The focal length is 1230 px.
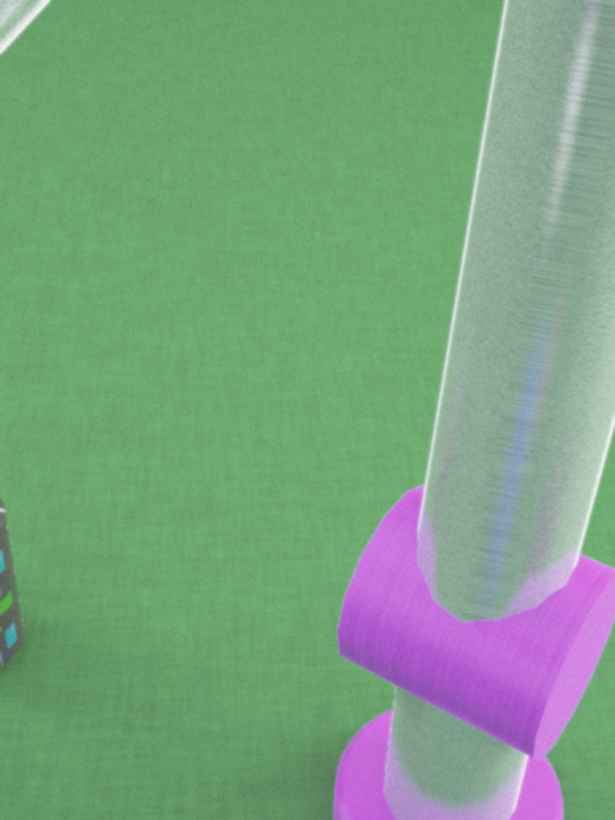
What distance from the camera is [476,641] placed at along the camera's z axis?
54.1 cm

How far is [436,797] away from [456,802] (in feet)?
0.034

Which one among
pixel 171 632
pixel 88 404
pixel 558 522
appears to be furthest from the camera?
pixel 88 404

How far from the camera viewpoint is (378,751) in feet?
2.268

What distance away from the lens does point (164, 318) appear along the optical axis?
108.0 centimetres

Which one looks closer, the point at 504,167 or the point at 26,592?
the point at 504,167

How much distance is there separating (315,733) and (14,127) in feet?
2.833

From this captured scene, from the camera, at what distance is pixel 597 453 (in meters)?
0.500

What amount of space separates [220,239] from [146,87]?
0.358 m

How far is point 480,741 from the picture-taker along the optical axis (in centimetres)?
59.0

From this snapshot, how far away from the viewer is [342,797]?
2.192ft

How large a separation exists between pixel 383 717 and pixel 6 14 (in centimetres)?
58.8

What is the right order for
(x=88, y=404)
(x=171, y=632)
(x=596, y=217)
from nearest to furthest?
1. (x=596, y=217)
2. (x=171, y=632)
3. (x=88, y=404)

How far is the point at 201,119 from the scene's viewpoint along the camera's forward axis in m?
1.391

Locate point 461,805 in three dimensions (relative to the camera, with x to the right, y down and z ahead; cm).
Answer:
(7.8, 20.1, 62.3)

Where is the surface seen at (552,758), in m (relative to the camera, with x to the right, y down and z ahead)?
(0.146, 0.208, 0.734)

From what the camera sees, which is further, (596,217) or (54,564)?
(54,564)

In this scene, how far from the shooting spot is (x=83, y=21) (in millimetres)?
1606

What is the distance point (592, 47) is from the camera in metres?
0.395

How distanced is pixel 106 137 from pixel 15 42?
0.965 feet

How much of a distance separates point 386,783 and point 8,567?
10.08 inches

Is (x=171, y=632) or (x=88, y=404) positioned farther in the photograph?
(x=88, y=404)

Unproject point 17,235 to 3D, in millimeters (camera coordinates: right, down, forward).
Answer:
(-279, -168, 1181)
